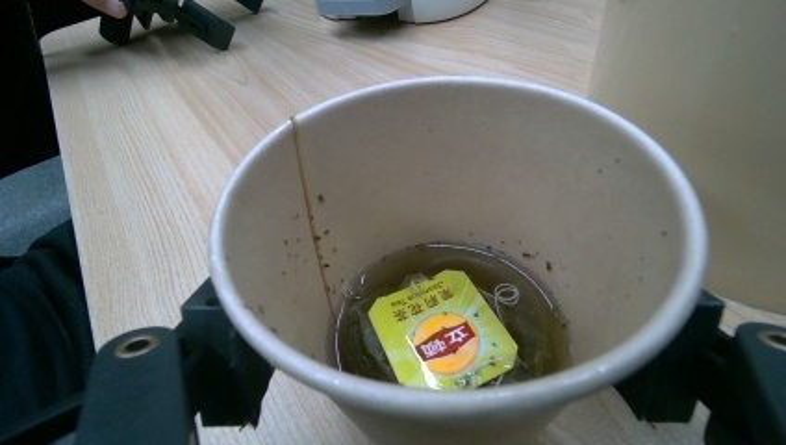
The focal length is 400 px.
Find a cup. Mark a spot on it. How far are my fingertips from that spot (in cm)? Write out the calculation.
Where the fingertips would meet: pixel (424, 245), depth ≈ 11.2 cm
Cup: pixel (492, 162), depth ≈ 10.9 cm
Ahead = object depth - fingertip depth = 10.9 - 11.2 = -0.3 cm
Right of the fingertips ≈ 1.8 cm
Down from the fingertips ≈ -2.3 cm
Straight-line distance = sqrt(ahead^2 + right^2 + down^2) = sqrt((-0.3)^2 + 1.8^2 + (-2.3)^2) = 2.9 cm
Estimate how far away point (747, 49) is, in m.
0.09
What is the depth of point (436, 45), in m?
0.29
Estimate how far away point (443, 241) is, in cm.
13.7
